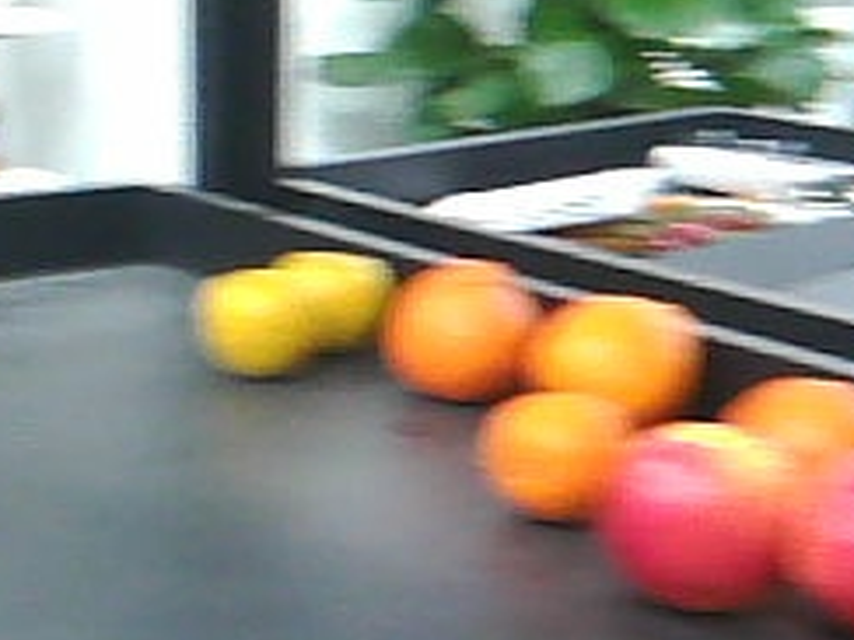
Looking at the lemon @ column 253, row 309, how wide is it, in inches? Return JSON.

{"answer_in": 3.3}

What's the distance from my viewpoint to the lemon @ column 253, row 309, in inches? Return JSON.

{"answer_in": 47.3}

